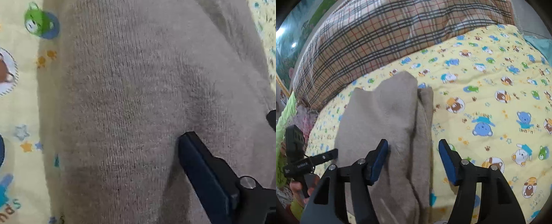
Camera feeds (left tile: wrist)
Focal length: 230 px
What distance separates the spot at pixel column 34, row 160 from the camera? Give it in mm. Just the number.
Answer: 142
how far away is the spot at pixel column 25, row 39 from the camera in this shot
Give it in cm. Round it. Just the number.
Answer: 14
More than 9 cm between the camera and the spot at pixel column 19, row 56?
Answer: yes
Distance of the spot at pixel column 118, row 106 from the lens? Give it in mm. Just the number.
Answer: 115
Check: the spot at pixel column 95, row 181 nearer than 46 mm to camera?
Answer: no
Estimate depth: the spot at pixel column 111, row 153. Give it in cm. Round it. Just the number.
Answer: 11
